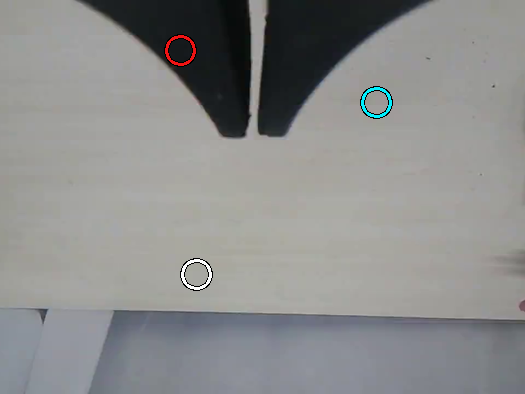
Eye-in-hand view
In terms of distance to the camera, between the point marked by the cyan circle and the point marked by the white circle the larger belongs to the point marked by the white circle.
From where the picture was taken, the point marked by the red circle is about 7.8 cm away.
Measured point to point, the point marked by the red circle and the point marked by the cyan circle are 28.8 cm apart.
